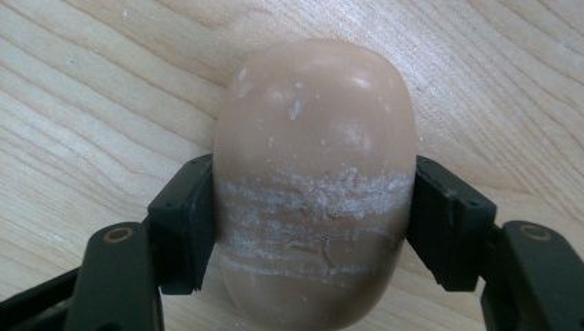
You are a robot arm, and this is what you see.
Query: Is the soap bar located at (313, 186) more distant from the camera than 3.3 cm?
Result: Yes.
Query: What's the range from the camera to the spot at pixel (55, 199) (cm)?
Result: 10.3 cm.
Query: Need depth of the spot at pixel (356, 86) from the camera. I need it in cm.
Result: Its depth is about 6.7 cm.
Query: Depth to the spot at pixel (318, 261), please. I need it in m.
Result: It's roughly 0.074 m from the lens.
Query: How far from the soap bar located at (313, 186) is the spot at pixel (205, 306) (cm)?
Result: It comes to 8.0 cm.
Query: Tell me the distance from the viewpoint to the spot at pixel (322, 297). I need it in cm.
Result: Around 7.7 cm.
